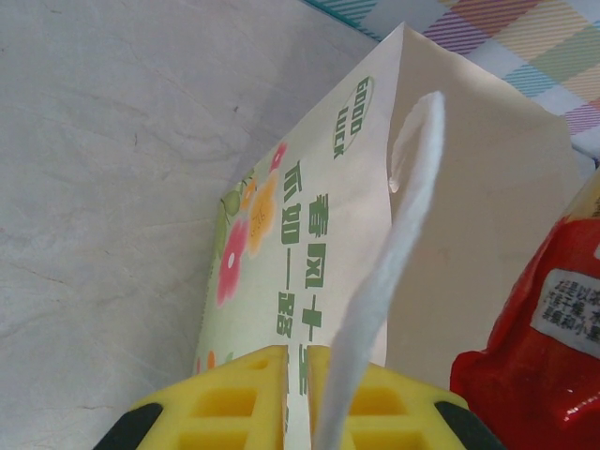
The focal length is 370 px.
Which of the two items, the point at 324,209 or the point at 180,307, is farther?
the point at 180,307

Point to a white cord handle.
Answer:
(398, 233)

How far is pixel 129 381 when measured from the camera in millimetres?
305

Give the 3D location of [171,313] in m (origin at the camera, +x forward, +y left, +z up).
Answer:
(0.332, 0.112, -0.079)

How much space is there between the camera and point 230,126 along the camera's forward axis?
397 mm

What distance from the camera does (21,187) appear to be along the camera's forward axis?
29.7 cm

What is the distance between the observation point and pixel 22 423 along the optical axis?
0.269 metres

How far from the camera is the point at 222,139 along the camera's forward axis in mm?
390

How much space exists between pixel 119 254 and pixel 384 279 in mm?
275

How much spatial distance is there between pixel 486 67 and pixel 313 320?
62.0cm

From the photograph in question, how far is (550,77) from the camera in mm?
599

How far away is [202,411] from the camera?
0.220 feet

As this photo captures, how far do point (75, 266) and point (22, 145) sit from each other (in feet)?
0.361

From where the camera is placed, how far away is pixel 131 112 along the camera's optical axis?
13.80 inches

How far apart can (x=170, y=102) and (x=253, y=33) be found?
0.146 meters

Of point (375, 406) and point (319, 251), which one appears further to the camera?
point (319, 251)

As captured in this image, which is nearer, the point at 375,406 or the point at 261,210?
the point at 375,406

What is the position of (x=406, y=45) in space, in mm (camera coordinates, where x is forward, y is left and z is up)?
(140, -43, 69)

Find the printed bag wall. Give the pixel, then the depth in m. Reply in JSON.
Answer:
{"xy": [309, 225], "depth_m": 0.164}
